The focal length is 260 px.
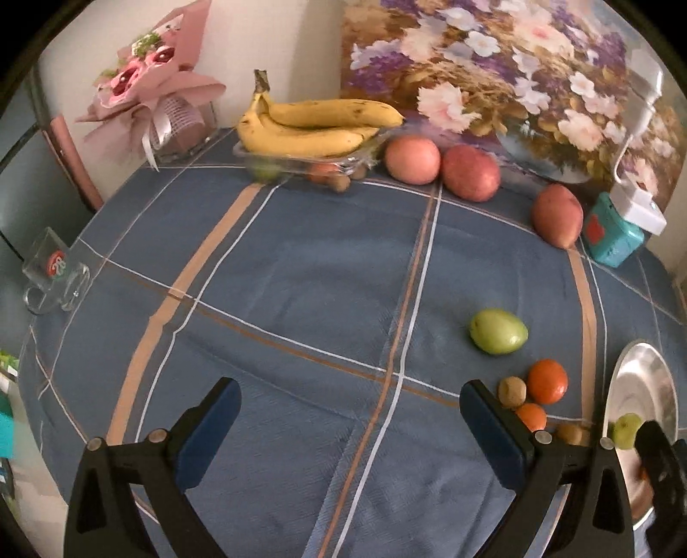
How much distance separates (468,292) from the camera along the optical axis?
231 mm

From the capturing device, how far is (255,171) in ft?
1.001

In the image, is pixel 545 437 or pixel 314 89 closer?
pixel 545 437

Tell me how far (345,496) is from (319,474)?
0.085ft

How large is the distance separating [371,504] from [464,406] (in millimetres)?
119

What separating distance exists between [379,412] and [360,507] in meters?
0.077

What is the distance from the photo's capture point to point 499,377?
19.1 cm

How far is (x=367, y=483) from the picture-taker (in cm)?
15.7

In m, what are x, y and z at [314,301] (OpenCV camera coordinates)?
(-0.029, 0.000, 0.231)

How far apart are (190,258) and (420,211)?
271mm

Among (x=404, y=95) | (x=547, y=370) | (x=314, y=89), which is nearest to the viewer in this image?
(x=547, y=370)

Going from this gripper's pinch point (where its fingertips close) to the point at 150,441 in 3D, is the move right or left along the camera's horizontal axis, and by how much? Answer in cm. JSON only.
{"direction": "left", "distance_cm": 6.0}

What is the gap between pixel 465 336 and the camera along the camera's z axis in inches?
8.28

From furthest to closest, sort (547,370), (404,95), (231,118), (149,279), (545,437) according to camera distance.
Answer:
(231,118) → (404,95) → (149,279) → (547,370) → (545,437)

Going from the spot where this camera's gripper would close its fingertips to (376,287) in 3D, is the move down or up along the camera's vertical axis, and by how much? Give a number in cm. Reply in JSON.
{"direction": "up", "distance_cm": 4.7}

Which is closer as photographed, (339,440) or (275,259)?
(339,440)

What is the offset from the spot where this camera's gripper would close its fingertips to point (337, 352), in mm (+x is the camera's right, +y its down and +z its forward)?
(-8, 6, 77)

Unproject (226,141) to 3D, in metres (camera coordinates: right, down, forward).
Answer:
(-0.243, -0.319, 0.416)

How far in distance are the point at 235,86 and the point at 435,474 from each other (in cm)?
67.9

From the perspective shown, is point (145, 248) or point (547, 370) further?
point (145, 248)

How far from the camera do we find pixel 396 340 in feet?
0.693

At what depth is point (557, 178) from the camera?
0.875ft

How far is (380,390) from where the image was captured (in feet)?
0.629

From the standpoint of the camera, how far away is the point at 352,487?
0.511ft

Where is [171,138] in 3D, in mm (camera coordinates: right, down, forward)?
(-348, -323, 360)

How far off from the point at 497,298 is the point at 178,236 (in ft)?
1.232

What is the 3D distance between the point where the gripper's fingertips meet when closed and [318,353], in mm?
80
